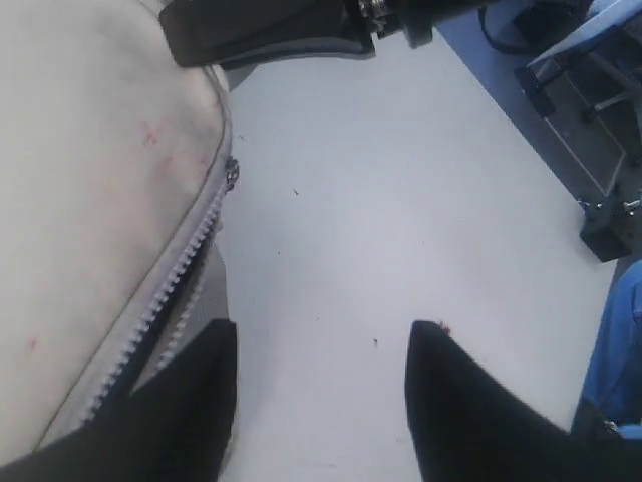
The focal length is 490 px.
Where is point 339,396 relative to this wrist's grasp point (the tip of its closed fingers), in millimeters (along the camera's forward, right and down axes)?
(199, 11, 82)

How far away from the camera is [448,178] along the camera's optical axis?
0.463m

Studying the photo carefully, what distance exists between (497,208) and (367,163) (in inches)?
5.97

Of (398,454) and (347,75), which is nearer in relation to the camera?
(398,454)

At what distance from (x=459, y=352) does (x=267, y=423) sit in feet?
0.715

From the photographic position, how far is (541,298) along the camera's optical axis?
45.9 centimetres

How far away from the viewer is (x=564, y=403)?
0.417 meters

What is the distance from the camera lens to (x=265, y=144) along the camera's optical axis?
0.370 meters

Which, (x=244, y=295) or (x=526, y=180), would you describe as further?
(x=526, y=180)

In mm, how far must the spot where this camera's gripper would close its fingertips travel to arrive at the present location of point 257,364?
193

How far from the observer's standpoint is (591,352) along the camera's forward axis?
1.517 ft

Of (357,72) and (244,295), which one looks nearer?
(244,295)

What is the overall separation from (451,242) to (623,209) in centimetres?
23.3

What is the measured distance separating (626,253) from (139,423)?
0.560 meters

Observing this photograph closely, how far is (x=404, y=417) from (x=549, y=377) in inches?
6.33

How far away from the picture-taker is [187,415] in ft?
0.252

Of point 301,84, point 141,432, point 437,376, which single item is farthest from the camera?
point 301,84

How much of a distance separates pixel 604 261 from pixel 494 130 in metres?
0.182

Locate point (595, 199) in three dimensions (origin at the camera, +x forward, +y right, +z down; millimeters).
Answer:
(562, 311, -22)

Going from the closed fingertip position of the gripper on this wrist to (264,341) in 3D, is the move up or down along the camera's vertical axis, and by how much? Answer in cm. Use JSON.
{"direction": "down", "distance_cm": 4.4}

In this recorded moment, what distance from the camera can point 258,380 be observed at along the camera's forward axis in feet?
0.972

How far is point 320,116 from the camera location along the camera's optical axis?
41.0cm

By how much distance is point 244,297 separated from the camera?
1.023 ft

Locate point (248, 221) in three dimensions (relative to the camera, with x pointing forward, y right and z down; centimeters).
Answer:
(33.6, -4.9, 0.2)

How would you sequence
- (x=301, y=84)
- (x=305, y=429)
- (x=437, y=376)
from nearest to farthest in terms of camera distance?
(x=437, y=376) < (x=305, y=429) < (x=301, y=84)

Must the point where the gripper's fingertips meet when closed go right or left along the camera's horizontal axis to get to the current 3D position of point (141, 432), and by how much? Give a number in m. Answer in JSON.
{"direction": "left", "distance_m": 0.026}

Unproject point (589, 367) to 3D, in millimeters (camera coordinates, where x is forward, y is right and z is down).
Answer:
(453, 245, 134)
